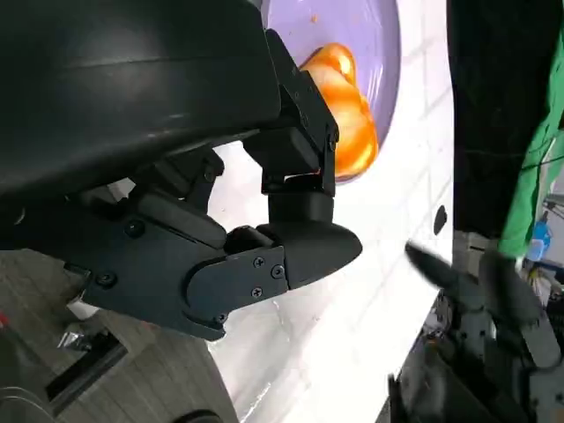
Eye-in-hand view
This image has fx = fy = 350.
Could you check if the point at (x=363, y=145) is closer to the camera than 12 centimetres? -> Nope.
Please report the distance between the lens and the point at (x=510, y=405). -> Roughly 19.6 centimetres.
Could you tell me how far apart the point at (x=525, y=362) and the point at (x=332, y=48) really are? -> Roughly 25.0 centimetres.
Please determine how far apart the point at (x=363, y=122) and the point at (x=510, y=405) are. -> Roughly 20.8 centimetres.
